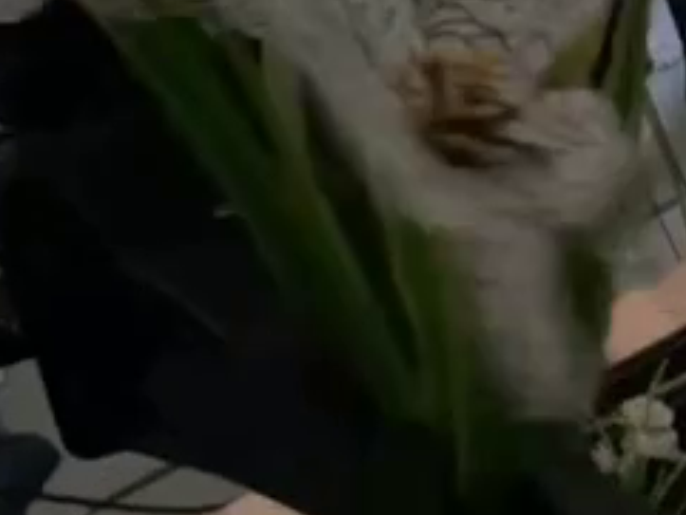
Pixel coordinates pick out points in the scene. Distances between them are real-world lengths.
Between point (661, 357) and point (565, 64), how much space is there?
0.55m

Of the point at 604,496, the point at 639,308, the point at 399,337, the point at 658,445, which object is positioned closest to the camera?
the point at 604,496

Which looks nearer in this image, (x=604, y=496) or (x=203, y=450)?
(x=604, y=496)

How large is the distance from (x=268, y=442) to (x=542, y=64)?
6.8 centimetres

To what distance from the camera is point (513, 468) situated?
0.10m

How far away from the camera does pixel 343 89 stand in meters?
0.10

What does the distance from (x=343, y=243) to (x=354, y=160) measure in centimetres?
1.0

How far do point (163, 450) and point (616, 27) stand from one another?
105 mm

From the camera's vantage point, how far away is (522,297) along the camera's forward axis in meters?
0.09

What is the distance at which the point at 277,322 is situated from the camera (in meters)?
0.13

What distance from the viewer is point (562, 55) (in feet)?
0.30

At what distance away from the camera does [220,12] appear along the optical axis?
0.10 m

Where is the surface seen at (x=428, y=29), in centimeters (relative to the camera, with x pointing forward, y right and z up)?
(9.4, 0.9, 2.3)

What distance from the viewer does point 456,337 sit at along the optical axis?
96mm

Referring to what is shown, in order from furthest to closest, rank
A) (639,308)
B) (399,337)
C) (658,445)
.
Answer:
(639,308) → (658,445) → (399,337)

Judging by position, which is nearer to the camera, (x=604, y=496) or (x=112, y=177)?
(x=604, y=496)

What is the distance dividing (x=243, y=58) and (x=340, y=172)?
1.6 centimetres

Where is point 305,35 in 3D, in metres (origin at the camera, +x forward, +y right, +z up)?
(0.096, -0.004, 0.023)

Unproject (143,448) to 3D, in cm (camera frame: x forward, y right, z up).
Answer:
(16.4, -3.5, -3.4)

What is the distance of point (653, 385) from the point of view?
0.58m

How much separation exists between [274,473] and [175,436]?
0.088 feet

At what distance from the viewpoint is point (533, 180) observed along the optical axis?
92mm

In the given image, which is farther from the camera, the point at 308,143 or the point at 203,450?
the point at 203,450
